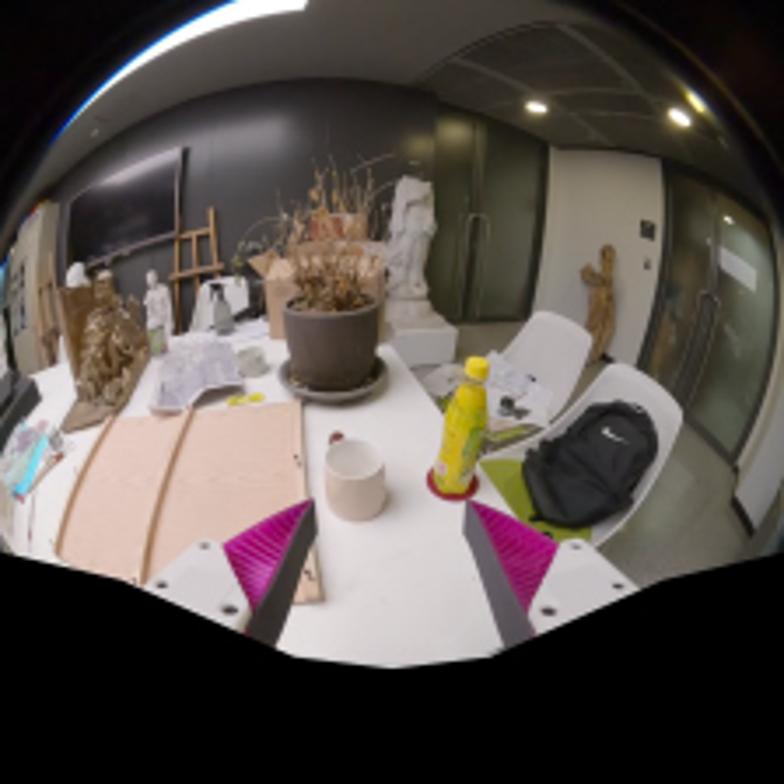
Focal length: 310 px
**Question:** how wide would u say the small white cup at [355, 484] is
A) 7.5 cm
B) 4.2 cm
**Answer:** A)

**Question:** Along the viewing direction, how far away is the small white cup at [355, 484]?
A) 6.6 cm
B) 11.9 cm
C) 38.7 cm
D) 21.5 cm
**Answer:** C)

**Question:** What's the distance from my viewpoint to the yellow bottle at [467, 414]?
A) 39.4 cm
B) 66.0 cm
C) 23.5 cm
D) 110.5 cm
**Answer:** A)

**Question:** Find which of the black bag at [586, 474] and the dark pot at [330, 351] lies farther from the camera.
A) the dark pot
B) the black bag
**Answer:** B)

